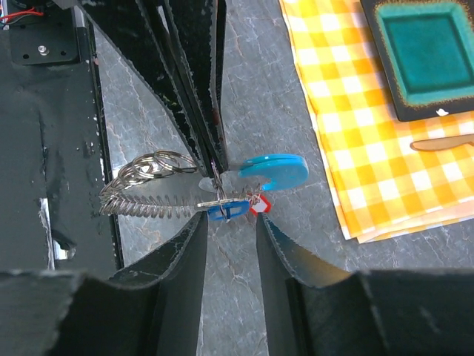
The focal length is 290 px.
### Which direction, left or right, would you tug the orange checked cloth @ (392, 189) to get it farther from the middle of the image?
right

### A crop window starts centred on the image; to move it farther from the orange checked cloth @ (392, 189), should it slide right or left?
left

